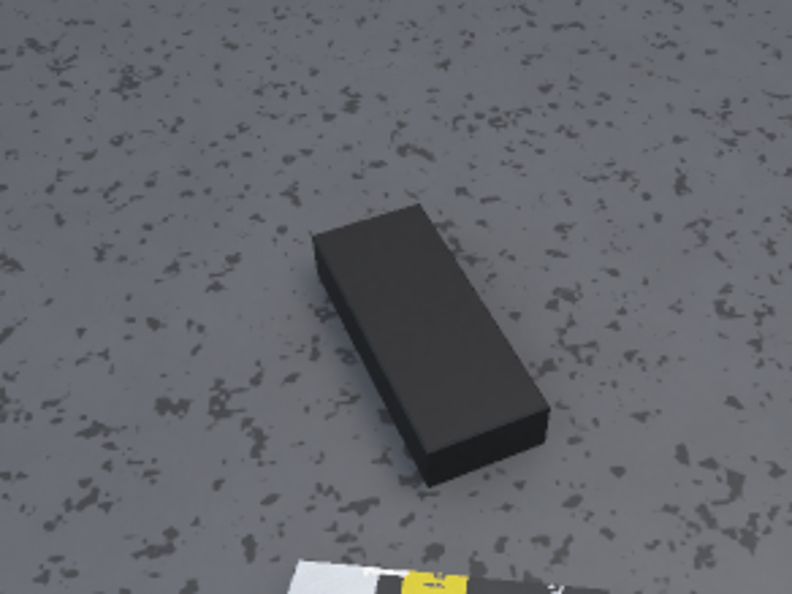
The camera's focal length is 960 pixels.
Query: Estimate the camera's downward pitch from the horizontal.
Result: around 47°
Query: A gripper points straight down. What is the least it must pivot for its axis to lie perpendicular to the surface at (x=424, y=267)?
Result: around 0°
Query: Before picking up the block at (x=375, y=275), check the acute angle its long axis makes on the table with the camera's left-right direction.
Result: around 68°
